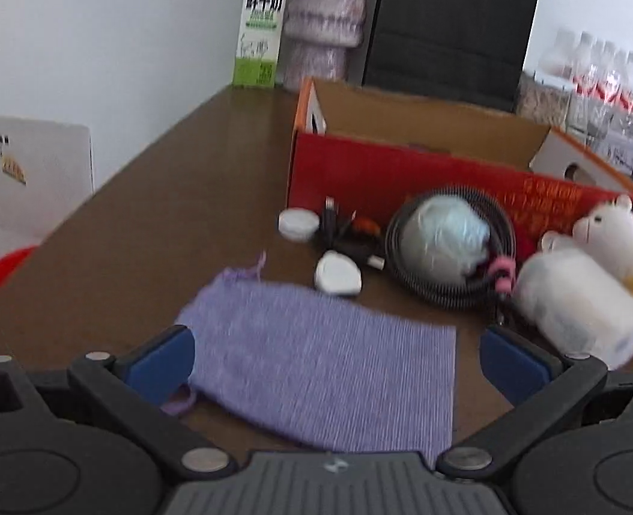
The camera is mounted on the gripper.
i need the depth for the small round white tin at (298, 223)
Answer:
12.7 inches
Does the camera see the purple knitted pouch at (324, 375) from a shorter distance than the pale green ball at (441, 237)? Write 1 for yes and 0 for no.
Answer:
1
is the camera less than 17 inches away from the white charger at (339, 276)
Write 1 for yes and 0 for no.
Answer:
1
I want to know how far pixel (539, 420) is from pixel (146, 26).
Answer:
36.3 inches
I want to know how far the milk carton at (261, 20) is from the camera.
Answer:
25.9 inches
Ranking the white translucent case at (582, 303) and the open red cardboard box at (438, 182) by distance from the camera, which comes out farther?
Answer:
the open red cardboard box
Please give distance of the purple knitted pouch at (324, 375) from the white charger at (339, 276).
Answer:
3.0 inches
